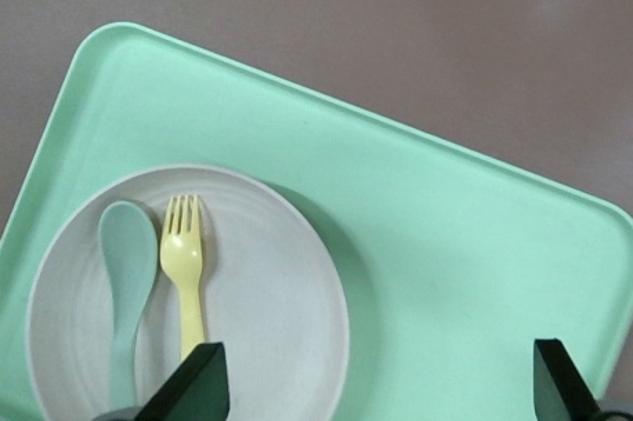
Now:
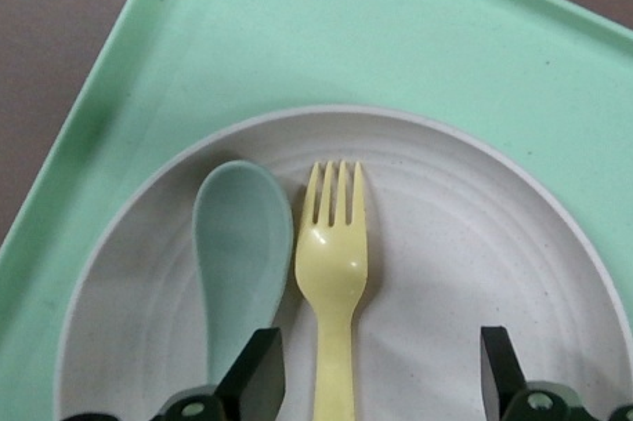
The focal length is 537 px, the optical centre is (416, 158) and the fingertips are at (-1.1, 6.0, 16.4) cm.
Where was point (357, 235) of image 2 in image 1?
[194, 237]
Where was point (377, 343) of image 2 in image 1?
[216, 299]
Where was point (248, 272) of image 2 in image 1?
[135, 267]
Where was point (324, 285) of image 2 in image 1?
[178, 268]
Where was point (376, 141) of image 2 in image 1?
[205, 181]
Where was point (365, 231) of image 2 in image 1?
[200, 234]
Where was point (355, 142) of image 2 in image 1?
[193, 183]
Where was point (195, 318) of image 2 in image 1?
[108, 297]
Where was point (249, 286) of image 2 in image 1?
[136, 275]
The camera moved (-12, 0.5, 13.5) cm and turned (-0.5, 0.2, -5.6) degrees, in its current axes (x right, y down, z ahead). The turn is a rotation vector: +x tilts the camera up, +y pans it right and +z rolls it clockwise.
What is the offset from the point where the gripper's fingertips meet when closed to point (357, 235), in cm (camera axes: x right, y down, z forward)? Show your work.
In image 1: (194, 237)
Lens distortion: small
With the camera's turn undone = (194, 237) rotated by (0.5, -0.2, 5.6) degrees = (186, 210)
Disparity in x = 186 - 357 = -171 px
Pixels from centre = 186 - 416 = -230 px
Depth = (focal length · move right - pixels from centre · move ahead) / disparity = (537 · (-12) - (-230) · 13.5) / (-171) = (-6444 - (-3105)) / (-171) = -3339 / (-171) = 19.5 cm
Right of the camera = (x - centre x) · depth / focal length = (357 - 416) · 19.5 / 537 = -2.1 cm
Down from the camera = (y - centre y) · depth / focal length = (235 - 158) · 19.5 / 537 = 2.8 cm
From the fingertips = (right, down, depth) - fingertips = (-2.1, 2.8, 19.5) - (-1.1, 6.0, 16.4) = (-1.0, -3.2, 3.1) cm
Between the fingers? no
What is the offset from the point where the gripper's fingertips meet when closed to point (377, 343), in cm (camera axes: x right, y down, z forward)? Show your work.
In image 1: (216, 299)
Lens distortion: small
With the camera's turn undone = (216, 299) rotated by (0.5, -0.2, 5.6) degrees = (202, 274)
Disparity in x = 202 - 377 = -175 px
Pixels from centre = 202 - 416 = -214 px
Depth = (focal length · move right - pixels from centre · move ahead) / disparity = (537 · (-12) - (-214) · 13.5) / (-175) = (-6444 - (-2889)) / (-175) = -3555 / (-175) = 20.3 cm
Right of the camera = (x - centre x) · depth / focal length = (377 - 416) · 20.3 / 537 = -1.5 cm
Down from the camera = (y - centre y) · depth / focal length = (343 - 158) · 20.3 / 537 = 7.0 cm
From the fingertips = (right, down, depth) - fingertips = (-1.5, 7.0, 20.3) - (-1.1, 6.0, 16.4) = (-0.4, 1.0, 3.9) cm
Between the fingers? no
